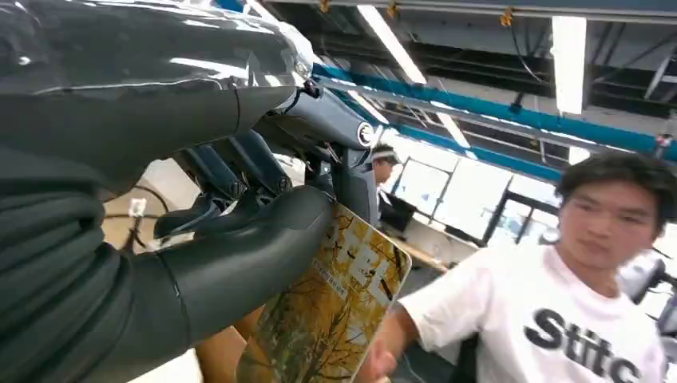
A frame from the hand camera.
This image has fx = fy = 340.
Operator: From where this photo was taken, how far away is point [405, 225] in feet?
Robot: About 8.1 feet.
